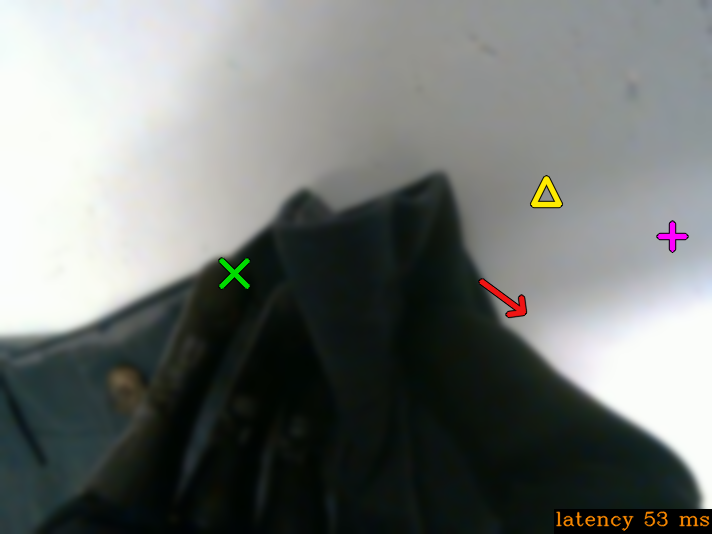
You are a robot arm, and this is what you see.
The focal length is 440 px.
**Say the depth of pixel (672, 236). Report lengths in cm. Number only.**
10

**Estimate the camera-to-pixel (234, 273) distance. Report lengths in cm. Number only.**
11

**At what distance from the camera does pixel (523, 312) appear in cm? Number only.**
12

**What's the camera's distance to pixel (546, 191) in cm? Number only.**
11

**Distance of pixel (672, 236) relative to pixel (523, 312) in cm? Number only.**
4

